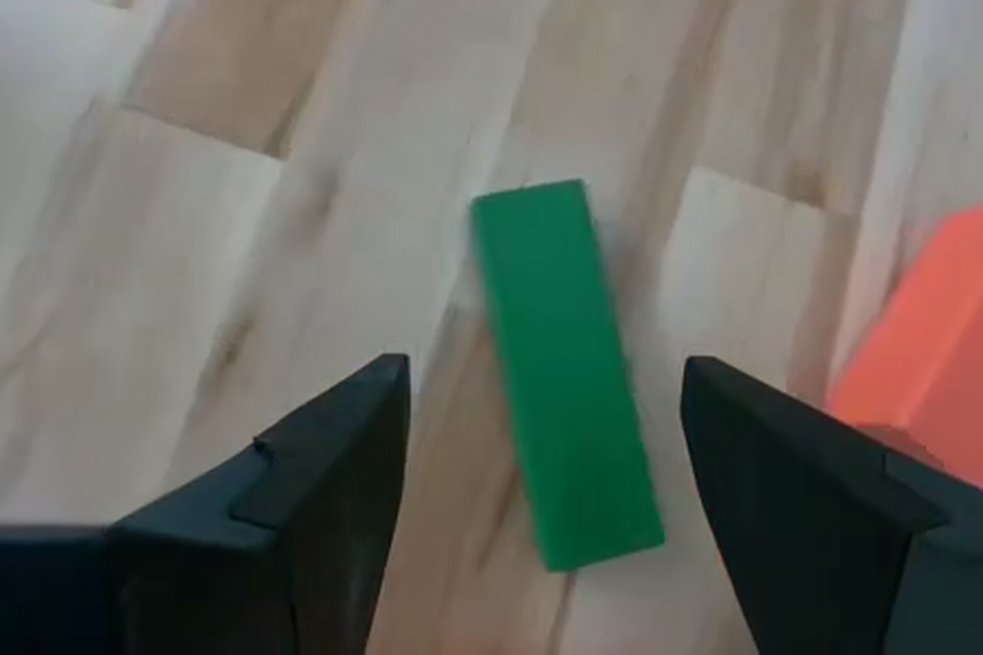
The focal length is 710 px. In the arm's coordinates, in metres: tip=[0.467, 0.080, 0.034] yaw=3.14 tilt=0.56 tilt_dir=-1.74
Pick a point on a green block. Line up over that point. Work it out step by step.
Green block: at (569, 376)
Spot straight below the gripper: (531, 397)
Gap right in the picture ≈ 0.008 m
Gap up in the picture ≈ 0.004 m
Picture right, in the arm's axes = (cos(yaw), sin(yaw)) = (cos(3.14), sin(3.14)) = (-1.000, 0.002)
Picture up, in the arm's axes = (-sin(yaw), cos(yaw)) = (-0.002, -1.000)
Move = gap right × picture right + gap up × picture up = 0.008 × (-1.000, 0.002) + 0.004 × (-0.002, -1.000) = (-0.008, -0.004) m
New position = tip + move = (0.467, 0.080) + (-0.008, -0.004) = (0.459, 0.076) m
Length of the move = √((-0.008)² + (-0.004)²) = 0.009 m
Lined up to begin with (within 0.02 m)? 0.009 < 0.02, so yes
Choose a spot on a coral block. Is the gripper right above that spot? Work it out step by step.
Coral block: at (981, 341)
Spot straight below the gripper: (531, 397)
Gap right in the picture ≈ 0.086 m
Gap up in the picture ≈ 0.010 m
Picture right, in the arm's axes = (cos(yaw), sin(yaw)) = (cos(3.14), sin(3.14)) = (-1.000, 0.002)
Picture up, in the arm's axes = (-sin(yaw), cos(yaw)) = (-0.002, -1.000)
Move = gap right × picture right + gap up × picture up = 0.086 × (-1.000, 0.002) + 0.010 × (-0.002, -1.000) = (-0.086, -0.010) m
New position = tip + move = (0.467, 0.080) + (-0.086, -0.010) = (0.381, 0.070) m
Length of the move = √((-0.086)² + (-0.010)²) = 0.087 m
Lined up (within 0.02 m)? 0.087 ≥ 0.02, so no
